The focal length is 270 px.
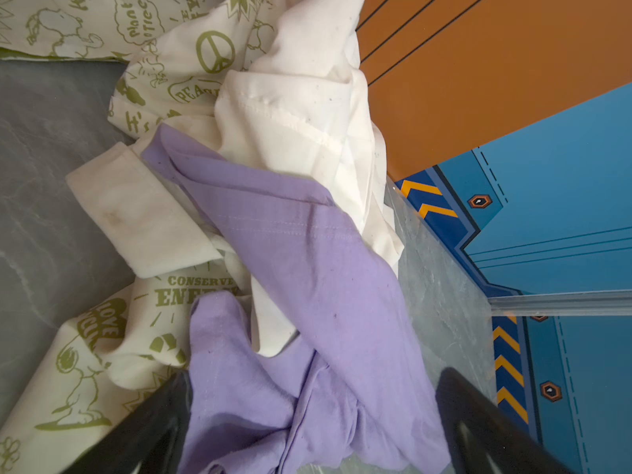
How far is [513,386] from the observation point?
2.467 feet

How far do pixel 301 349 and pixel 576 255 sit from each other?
0.745m

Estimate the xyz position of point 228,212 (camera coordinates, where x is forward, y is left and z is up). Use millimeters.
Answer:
(153, 50, 13)

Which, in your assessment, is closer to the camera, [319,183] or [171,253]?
[171,253]

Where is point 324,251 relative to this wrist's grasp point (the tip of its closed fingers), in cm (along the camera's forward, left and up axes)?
(10.0, -0.6, 4.0)

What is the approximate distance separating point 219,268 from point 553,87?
49.9cm

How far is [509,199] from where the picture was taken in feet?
1.795

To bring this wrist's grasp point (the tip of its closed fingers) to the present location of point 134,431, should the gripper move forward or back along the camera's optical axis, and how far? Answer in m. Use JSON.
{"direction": "back", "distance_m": 0.029}

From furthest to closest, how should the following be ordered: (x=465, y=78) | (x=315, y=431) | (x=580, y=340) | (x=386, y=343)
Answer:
(x=580, y=340), (x=465, y=78), (x=386, y=343), (x=315, y=431)

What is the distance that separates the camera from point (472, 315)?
706 millimetres

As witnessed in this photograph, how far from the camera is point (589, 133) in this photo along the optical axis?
0.408 metres

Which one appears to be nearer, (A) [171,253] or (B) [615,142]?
(A) [171,253]

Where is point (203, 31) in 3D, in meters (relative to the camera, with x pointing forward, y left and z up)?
(0.199, 0.085, 0.145)

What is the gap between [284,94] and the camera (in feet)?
0.554

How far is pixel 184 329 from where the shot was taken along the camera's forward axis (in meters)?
0.186

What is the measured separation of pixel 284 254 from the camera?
18.0 cm

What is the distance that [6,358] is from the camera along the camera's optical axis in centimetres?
16.6

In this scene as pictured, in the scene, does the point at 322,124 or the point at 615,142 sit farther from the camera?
the point at 615,142

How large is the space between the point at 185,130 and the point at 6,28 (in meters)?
0.142

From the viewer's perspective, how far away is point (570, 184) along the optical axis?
484mm

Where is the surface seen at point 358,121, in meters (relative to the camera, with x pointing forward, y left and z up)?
(0.211, -0.034, 0.087)

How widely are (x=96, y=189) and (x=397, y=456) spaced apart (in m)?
0.430

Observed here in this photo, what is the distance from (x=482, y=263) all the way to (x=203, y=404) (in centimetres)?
78.5

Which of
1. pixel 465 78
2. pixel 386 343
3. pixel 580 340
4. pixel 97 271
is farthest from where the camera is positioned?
pixel 580 340

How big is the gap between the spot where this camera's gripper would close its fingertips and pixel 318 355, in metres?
0.163

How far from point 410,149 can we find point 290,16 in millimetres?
407

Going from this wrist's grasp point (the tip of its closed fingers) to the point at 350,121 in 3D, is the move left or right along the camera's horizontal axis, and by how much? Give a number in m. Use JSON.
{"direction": "right", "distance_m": 0.027}
